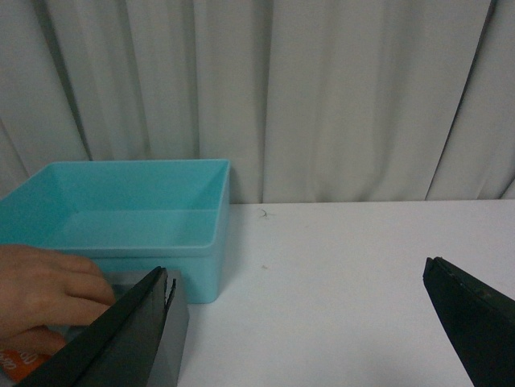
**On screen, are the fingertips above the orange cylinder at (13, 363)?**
yes

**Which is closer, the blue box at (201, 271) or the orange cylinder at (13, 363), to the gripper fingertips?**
blue box

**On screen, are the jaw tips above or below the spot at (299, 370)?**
above

